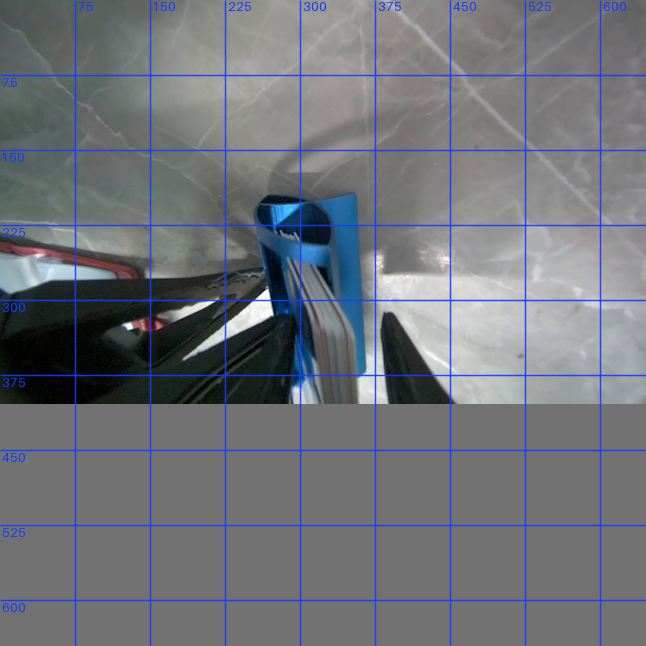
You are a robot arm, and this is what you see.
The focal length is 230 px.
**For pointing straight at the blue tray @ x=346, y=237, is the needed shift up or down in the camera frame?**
It's up.

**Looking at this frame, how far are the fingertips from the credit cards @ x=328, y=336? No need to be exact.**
Something like 3 centimeters.

